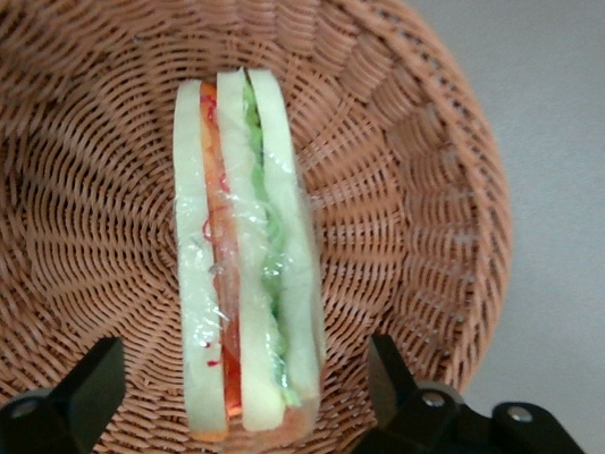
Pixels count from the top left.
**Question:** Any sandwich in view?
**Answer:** Yes.

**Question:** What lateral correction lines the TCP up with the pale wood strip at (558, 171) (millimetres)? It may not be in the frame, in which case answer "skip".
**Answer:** skip

